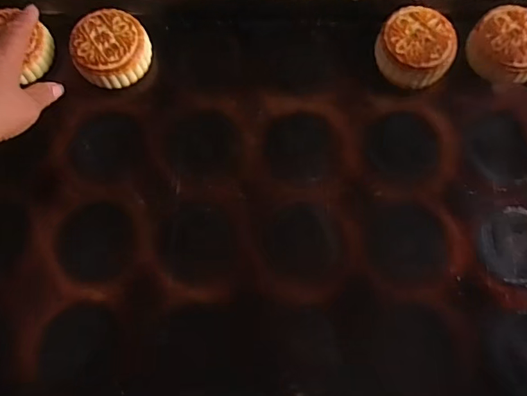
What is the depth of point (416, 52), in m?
0.412
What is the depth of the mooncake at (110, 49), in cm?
43.2
